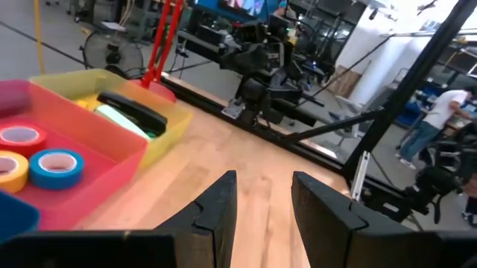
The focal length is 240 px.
Input: From the jaws, how far left or right is the blue roll @ (57, 164)?
Output: left by 11.0 inches
Input: How far should I advance the hand so its fingertips are level with the yellow tape roll @ (13, 163)?
Output: about 7.3 inches
Input: Do you know how far the fingertips are from the red roll @ (22, 136)?
Output: about 16.7 inches
